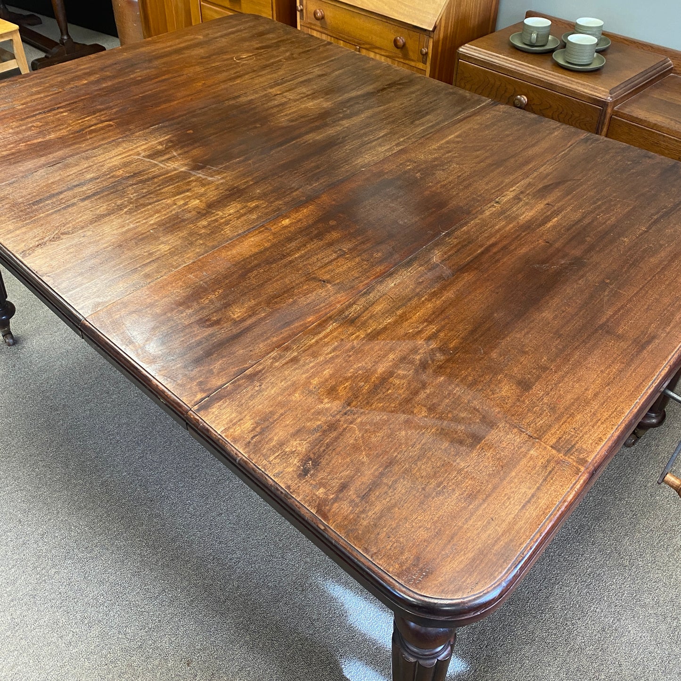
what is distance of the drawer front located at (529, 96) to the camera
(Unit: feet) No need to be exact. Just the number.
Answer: 9
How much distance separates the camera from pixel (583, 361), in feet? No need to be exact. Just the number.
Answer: 6
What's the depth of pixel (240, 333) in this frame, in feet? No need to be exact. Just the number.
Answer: 6
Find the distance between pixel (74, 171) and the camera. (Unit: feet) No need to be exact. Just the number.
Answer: 7
